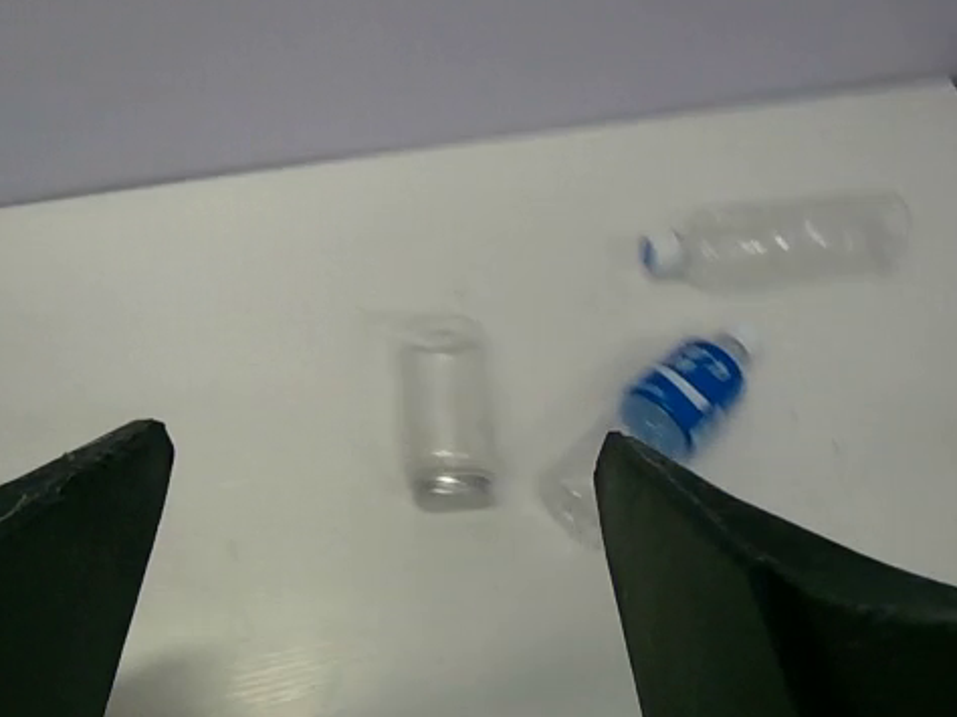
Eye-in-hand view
- narrower than 3.2 centimeters, the bottle near (772,243)? True or false?
- False
- How far apart, point to point, are the blue label near (697,384) and the bottle near (772,243)? Answer in a sentence.
- distance from the blue label near (697,384) to the bottle near (772,243) is roughly 18.3 centimeters
- I'd like the distance from the camera to the bottle near (772,243). Answer in a sentence.
- From the viewpoint of this photo, the bottle near (772,243) is 64.9 centimeters away.
